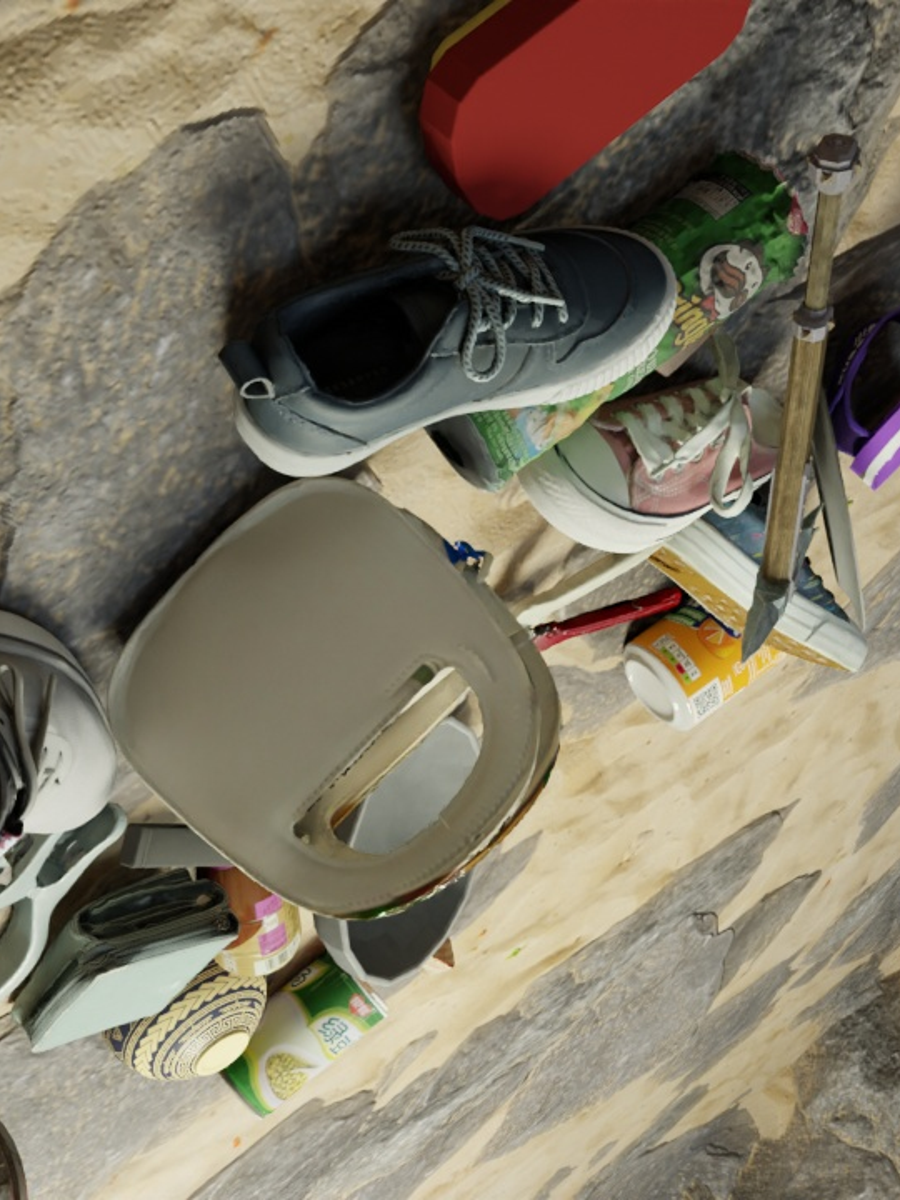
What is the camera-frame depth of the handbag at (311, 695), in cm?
76.0
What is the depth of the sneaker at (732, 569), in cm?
105.4
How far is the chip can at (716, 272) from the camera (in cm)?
79.9
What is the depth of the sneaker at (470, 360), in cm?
69.2
